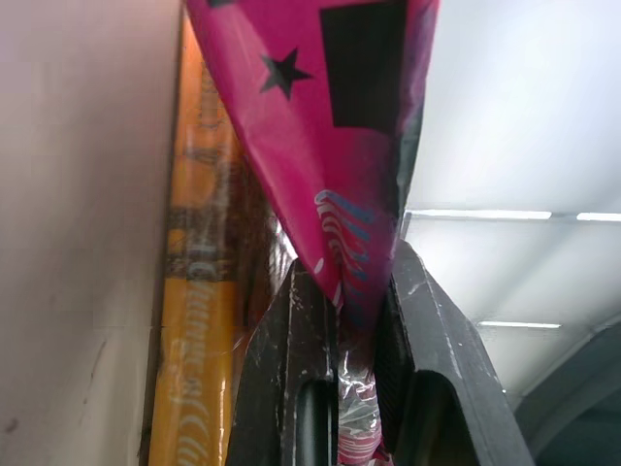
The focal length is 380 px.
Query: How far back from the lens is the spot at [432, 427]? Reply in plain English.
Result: I'd estimate 6.3 cm.
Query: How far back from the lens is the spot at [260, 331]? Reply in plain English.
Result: I'd estimate 6.7 cm.
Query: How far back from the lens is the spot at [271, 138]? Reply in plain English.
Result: I'd estimate 5.8 cm.
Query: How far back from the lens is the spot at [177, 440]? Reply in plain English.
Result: I'd estimate 9.9 cm.
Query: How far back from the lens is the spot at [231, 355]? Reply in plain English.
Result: I'd estimate 9.8 cm.
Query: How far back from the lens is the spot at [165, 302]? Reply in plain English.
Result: I'd estimate 10.6 cm.
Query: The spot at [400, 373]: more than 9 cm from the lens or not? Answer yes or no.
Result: no
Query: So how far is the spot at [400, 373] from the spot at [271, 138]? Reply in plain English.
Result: My estimate is 4.3 cm.
